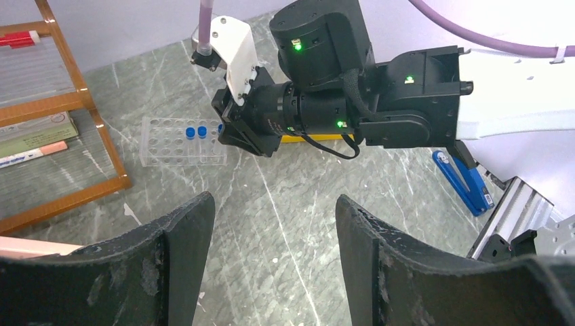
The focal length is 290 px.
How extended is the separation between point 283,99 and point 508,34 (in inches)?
20.09

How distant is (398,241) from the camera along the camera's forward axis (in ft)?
0.286

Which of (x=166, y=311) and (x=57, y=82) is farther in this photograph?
(x=57, y=82)

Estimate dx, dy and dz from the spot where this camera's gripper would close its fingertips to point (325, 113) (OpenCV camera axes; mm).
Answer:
(43, -66, 125)

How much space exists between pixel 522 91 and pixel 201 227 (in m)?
0.233

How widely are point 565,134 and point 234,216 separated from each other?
2.101 ft

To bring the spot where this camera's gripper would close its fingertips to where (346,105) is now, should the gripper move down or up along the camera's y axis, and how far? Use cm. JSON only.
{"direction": "up", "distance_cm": 7.1}

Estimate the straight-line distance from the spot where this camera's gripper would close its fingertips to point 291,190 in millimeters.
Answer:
359

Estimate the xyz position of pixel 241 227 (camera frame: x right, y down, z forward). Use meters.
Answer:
(-0.070, 0.097, 0.452)

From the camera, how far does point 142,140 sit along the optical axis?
0.489 meters

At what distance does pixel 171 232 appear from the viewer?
0.094 metres

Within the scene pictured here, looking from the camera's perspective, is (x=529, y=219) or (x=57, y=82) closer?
(x=57, y=82)

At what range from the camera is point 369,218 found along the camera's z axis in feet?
0.356

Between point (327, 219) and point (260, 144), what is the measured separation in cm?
21.8

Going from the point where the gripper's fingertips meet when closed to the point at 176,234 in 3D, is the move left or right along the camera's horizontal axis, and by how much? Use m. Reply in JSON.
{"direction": "left", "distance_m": 0.031}

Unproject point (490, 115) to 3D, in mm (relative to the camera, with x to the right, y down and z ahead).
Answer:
(156, -37, 222)

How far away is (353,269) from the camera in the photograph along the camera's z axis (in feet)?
0.359

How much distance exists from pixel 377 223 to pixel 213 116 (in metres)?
0.490

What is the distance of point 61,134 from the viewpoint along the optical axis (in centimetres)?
42.3

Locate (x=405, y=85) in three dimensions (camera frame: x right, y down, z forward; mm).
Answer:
(97, -64, 238)

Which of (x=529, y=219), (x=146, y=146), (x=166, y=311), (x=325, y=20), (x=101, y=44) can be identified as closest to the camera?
(x=166, y=311)

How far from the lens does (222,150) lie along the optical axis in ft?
1.680

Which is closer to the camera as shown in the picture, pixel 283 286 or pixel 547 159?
pixel 283 286

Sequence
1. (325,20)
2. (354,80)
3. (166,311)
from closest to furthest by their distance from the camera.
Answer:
(166,311) < (325,20) < (354,80)

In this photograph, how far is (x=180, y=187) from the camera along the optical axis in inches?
18.24

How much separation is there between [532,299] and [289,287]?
1.381ft

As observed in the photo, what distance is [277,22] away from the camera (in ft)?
0.765
